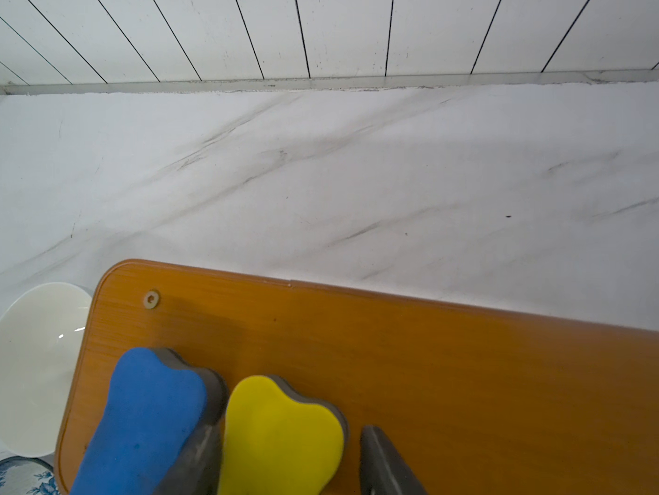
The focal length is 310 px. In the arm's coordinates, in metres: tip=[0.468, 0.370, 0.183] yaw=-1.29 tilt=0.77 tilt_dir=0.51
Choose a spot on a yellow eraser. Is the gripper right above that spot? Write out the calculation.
Yellow eraser: at (284, 435)
Going straight down, the gripper lands at: (291, 445)
Gap right in the picture: about 0.000 m
Gap up in the picture: about 0.003 m
Picture right, in the arm's axes = (cos(yaw), sin(yaw)) = (cos(-1.29), sin(-1.29)) = (0.277, -0.961)
Picture up, in the arm's axes = (-sin(yaw), cos(yaw)) = (0.961, 0.277)
Move = gap right * picture right + gap up * picture up = 0.000 * (0.277, -0.961) + 0.003 * (0.961, 0.277) = (0.003, 0.001) m
Target = tip + move = (0.468, 0.370) + (0.003, 0.001) = (0.471, 0.371) m
Distance to move = sqrt(0.003^2 + 0.001^2) = 0.003 m
Lined up (within 0.02 m)? 0.003 < 0.02, so yes
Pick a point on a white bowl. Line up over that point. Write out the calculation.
White bowl: at (38, 333)
Going straight down, the gripper lands at: (291, 445)
Gap right in the picture: about -0.252 m
Gap up in the picture: about 0.043 m
Picture right, in the arm's axes = (cos(yaw), sin(yaw)) = (cos(-1.29), sin(-1.29)) = (0.277, -0.961)
Picture up, in the arm's axes = (-sin(yaw), cos(yaw)) = (0.961, 0.277)
Move = gap right * picture right + gap up * picture up = -0.252 * (0.277, -0.961) + 0.043 * (0.961, 0.277) = (-0.028, 0.254) m
Target = tip + move = (0.468, 0.370) + (-0.028, 0.254) = (0.440, 0.624) m
Distance to move = sqrt((-0.028)^2 + 0.254^2) = 0.256 m
Lined up before the move (within 0.02 m)? 0.256 >= 0.02, so no
